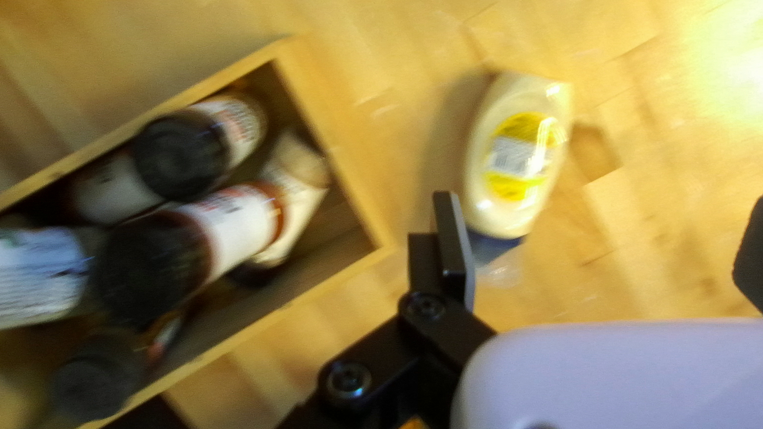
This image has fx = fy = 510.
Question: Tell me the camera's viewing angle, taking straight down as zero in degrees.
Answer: Around 23°

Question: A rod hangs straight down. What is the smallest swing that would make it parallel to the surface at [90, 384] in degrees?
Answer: Around 85°

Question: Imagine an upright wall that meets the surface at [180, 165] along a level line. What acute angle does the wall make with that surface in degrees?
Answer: Around 81°

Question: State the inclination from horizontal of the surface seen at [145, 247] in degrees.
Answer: Around 16°

